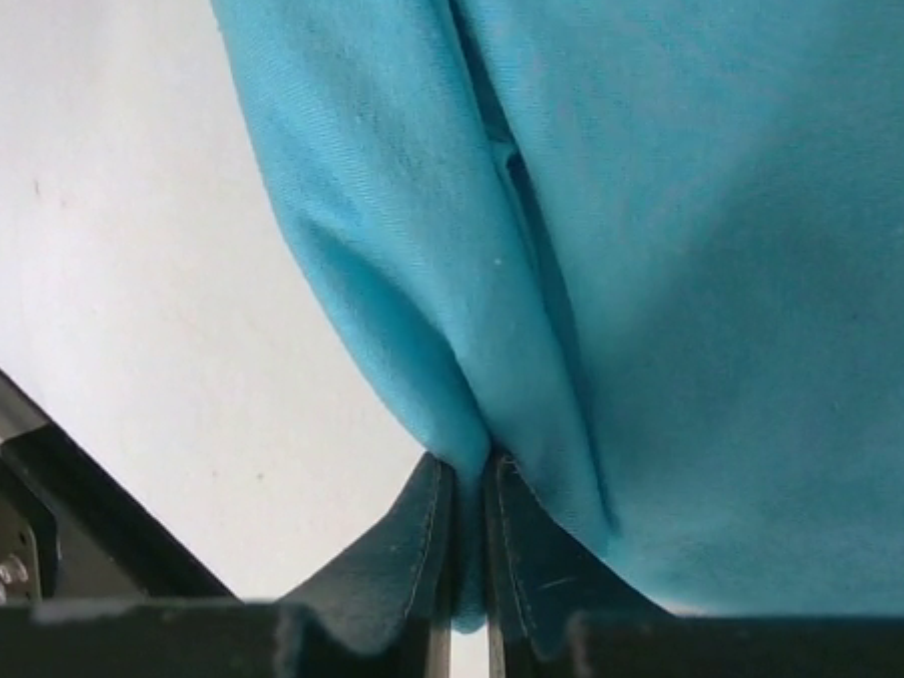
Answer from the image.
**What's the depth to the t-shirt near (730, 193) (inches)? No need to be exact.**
5 inches

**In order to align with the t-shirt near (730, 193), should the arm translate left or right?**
right

